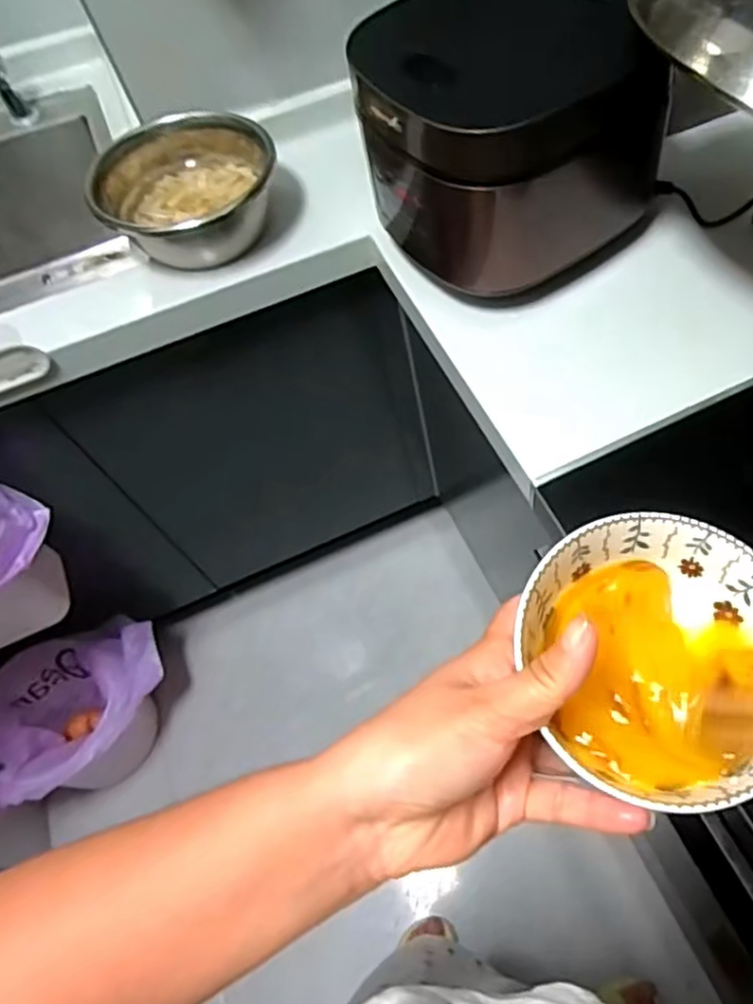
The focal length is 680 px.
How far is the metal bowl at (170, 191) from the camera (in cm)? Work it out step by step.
Endpoints: (86, 187), (270, 187)
Actual size: about 22.3 cm
Size in pixels = 270 - 86 = 184 px
Depth = focal length * actual size / size in pixels = 680 * 22.3 / 184 = 82.4 cm
